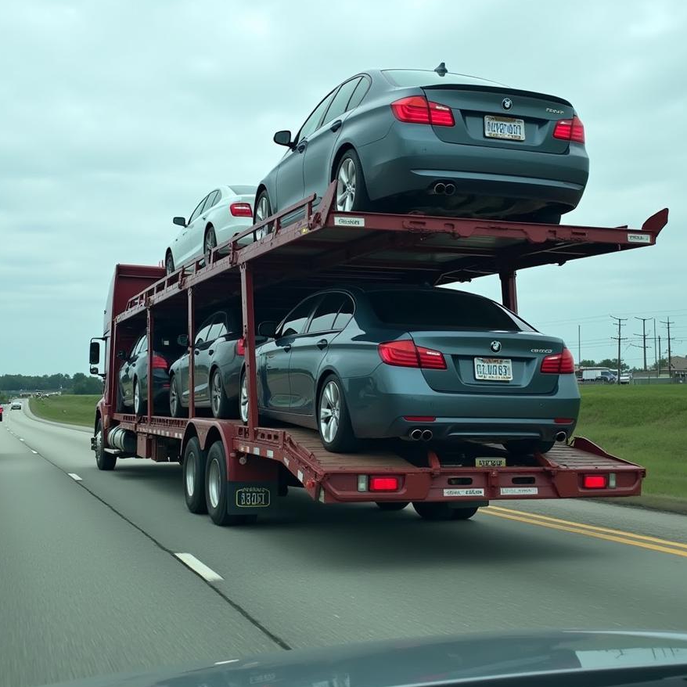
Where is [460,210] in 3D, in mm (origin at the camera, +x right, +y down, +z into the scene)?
(1035, -1181, 8843)

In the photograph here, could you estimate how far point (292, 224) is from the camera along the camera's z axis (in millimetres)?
8560

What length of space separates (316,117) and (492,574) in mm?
5359

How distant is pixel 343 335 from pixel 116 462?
1382 centimetres

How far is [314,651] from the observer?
282 centimetres

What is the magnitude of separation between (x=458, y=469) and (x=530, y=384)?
954mm

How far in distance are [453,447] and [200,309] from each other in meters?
6.25

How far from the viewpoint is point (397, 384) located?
7783mm

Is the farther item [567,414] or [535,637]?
[567,414]

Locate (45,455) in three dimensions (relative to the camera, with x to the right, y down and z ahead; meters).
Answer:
(-7.67, 2.87, 25.94)

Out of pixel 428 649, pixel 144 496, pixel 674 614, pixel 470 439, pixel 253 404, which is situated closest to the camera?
pixel 428 649

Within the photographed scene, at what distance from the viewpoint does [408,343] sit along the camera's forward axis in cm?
793

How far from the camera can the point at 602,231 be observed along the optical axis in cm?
848

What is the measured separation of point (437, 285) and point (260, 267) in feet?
8.13

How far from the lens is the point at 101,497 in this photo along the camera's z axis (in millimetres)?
14195

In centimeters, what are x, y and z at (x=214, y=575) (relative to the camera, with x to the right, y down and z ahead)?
(-99, 178, 772)

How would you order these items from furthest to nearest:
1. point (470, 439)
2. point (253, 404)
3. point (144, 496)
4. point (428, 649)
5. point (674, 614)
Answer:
point (144, 496) > point (253, 404) > point (470, 439) > point (674, 614) > point (428, 649)

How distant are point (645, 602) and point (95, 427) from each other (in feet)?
52.5

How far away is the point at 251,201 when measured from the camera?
14.2 meters

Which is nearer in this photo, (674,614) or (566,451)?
(674,614)

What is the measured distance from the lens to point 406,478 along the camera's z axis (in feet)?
25.3

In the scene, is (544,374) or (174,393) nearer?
(544,374)

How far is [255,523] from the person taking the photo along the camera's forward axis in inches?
418
